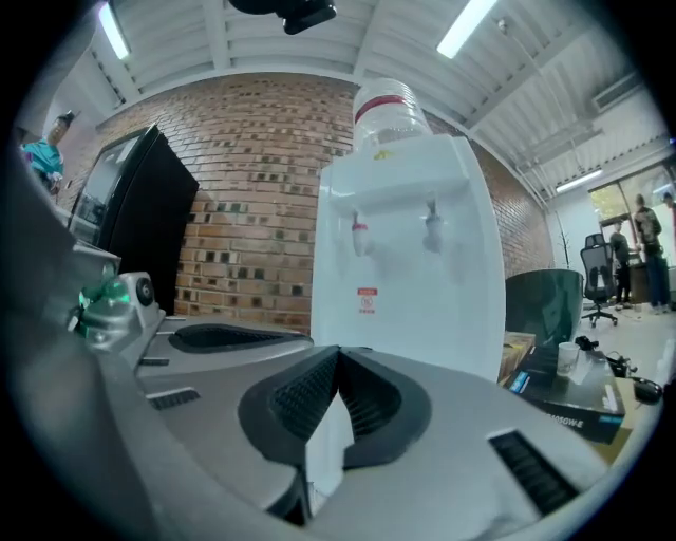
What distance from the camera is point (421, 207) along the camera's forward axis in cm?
23.0

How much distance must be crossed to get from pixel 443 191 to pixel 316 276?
9.71 inches

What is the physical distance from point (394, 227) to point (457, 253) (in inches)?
4.16

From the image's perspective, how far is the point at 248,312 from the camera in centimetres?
59.6

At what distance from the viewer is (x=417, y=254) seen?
0.748ft

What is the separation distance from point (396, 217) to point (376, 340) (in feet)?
0.671

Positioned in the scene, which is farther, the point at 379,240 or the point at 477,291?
the point at 379,240

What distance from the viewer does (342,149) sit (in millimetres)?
793

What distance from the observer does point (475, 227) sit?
18.0 cm

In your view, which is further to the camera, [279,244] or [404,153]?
[279,244]

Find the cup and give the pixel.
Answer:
(567, 355)

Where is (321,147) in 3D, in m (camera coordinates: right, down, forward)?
(-0.091, -0.673, 0.765)

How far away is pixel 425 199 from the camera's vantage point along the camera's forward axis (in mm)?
222

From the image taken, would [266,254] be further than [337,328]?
Yes

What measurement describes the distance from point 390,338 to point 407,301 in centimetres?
6.3

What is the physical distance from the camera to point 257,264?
0.627 m

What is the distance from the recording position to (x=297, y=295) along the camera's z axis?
0.650 metres

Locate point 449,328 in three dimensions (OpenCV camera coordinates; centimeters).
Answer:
(15.9, 8.7, 19.2)
